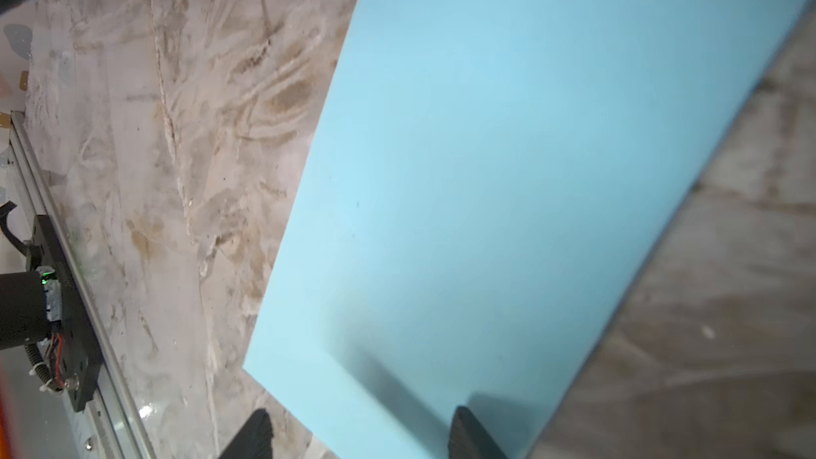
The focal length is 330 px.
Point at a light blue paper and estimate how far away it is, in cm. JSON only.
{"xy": [547, 76], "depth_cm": 8.2}
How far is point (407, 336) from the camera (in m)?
0.107
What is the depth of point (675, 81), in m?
0.069
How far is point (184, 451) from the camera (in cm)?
19.6
